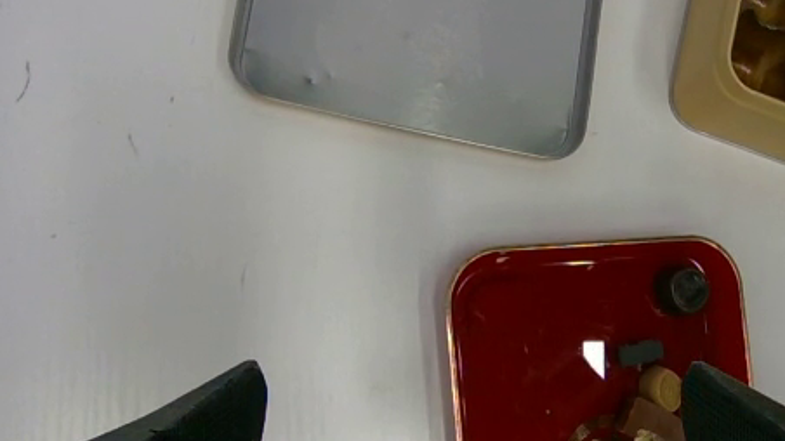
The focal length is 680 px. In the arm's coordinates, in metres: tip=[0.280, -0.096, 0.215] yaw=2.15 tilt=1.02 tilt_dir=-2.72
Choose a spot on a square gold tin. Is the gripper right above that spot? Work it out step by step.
Square gold tin: pixel (712, 75)
Spot straight below the gripper: (380, 386)
Error right in the picture ≈ 0.163 m
Error up in the picture ≈ 0.159 m
Picture right, in the arm's axes = (cos(yaw), sin(yaw)) = (cos(2.15), sin(2.15)) = (-0.547, 0.837)
Picture up, in the arm's axes = (-sin(yaw), cos(yaw)) = (-0.837, -0.547)
Move = error right × picture right + error up × picture up = 0.163 × (-0.547, 0.837) + 0.159 × (-0.837, -0.547) = (-0.222, 0.049) m
Goal = tip + move = (0.280, -0.096) + (-0.222, 0.049) = (0.058, -0.047) m
Length of the move = √((-0.222)² + 0.049²) = 0.227 m
Lined up (within 0.02 m)? 0.227 ≥ 0.02, so no
